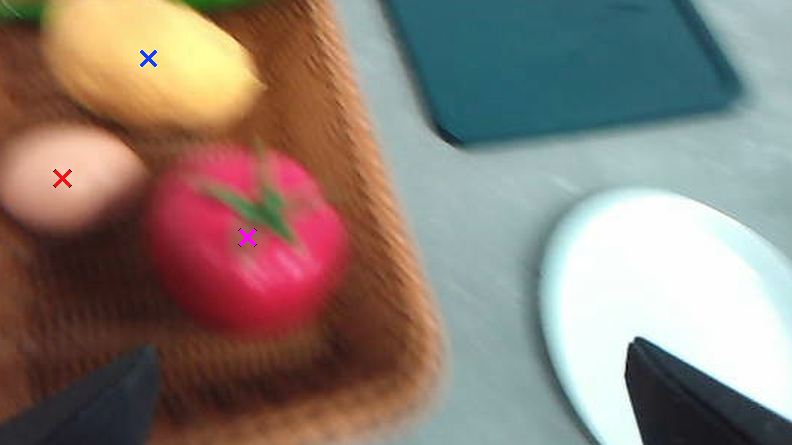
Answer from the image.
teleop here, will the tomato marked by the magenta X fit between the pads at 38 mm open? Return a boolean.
false
